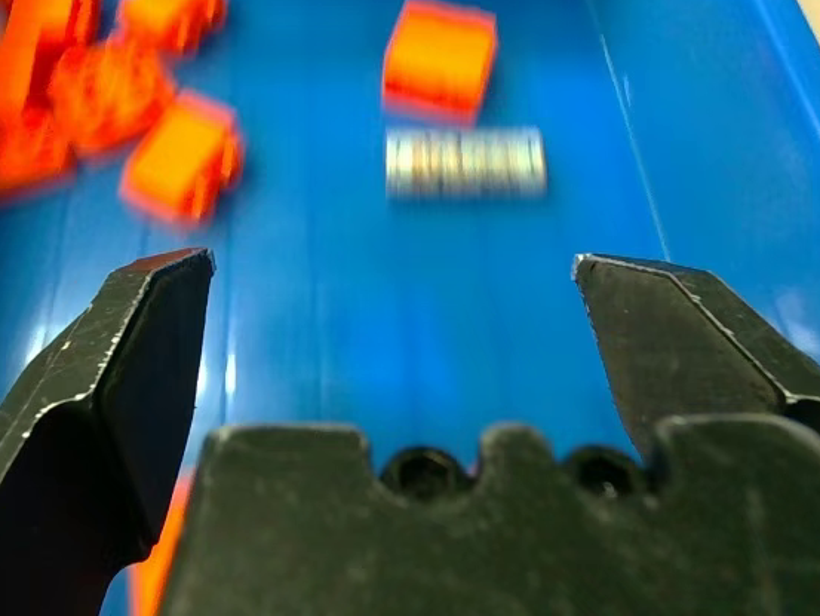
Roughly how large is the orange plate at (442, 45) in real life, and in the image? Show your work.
True span ≈ 3.6 cm
Edge pixels: (425, 114), (452, 6)
Apparent span = √((452 - 425)² + (114 - 6)²) = 111 px
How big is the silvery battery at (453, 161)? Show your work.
True span ≈ 4.6 cm
Edge pixels: (386, 161), (544, 161)
Apparent span = 544 - 386 = 158 px
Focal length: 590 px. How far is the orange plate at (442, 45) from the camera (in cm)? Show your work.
Depth = focal length × true span / apparent span = 590 × 3.6 / 111 = 19.1 cm
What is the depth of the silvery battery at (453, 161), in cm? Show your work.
Depth = focal length × true span / apparent span = 590 × 4.6 / 158 = 17.2 cm
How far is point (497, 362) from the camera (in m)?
0.152
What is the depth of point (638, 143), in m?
0.180
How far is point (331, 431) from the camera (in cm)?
5.5
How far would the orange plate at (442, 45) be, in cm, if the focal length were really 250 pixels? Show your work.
Depth = focal length × true span / apparent span = 250 × 3.6 / 111 = 8.1 cm
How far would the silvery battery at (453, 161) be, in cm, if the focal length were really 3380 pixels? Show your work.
Depth = focal length × true span / apparent span = 3380 × 4.6 / 158 = 98.4 cm
